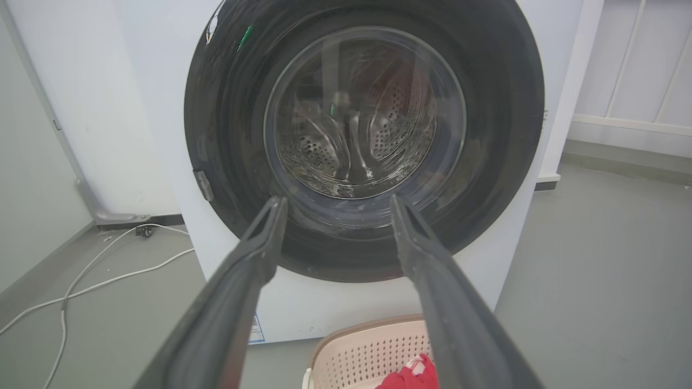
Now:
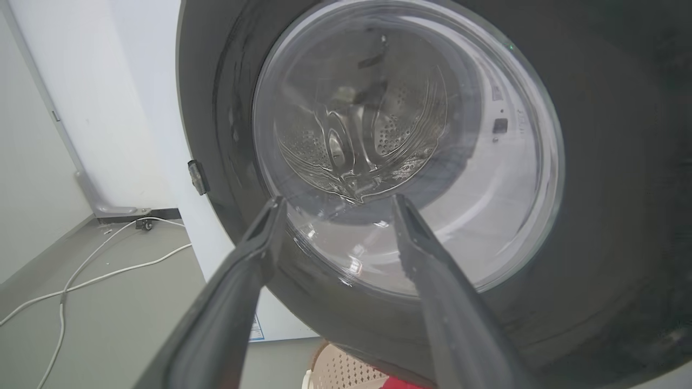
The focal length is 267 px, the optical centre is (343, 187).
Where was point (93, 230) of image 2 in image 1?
[93, 237]
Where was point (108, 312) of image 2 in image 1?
[110, 317]
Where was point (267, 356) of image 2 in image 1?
[267, 357]
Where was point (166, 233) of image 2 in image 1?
[166, 239]
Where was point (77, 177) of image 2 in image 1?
[77, 185]
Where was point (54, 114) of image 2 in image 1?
[55, 123]
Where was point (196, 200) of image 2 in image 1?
[201, 206]
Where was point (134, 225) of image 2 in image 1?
[134, 231]
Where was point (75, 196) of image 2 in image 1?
[76, 204]
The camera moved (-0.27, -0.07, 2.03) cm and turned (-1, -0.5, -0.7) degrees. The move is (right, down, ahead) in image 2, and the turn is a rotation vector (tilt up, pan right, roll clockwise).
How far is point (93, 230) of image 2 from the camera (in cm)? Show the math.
Match in image 1: (93, 237)
Lens distortion: too large to triangulate
Depth ≈ 104.3 cm
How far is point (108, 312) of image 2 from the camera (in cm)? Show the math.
Match in image 1: (110, 317)
Lens distortion: too large to triangulate
Depth ≈ 71.5 cm
